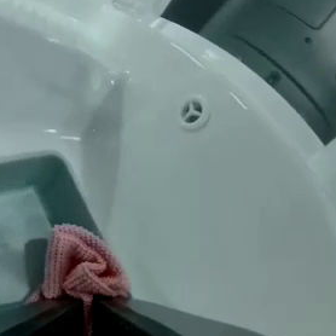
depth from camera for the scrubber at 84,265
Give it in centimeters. 8.3 centimeters
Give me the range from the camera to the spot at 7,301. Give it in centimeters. 5.2 centimeters
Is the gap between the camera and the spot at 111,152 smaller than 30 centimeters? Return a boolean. true
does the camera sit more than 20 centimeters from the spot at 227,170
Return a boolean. false
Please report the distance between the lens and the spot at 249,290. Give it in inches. 3.4 inches
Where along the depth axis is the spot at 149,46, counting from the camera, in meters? 0.180 meters
